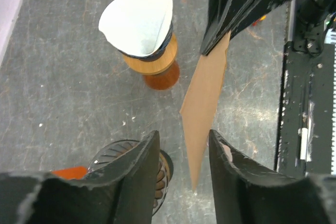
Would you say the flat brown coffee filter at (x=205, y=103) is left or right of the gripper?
right

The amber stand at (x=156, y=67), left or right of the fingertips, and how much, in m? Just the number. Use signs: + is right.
-0.049

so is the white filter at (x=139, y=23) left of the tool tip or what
Yes.

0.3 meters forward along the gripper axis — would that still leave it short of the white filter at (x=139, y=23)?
No.

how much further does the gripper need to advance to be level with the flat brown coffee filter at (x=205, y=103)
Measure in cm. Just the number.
5.3

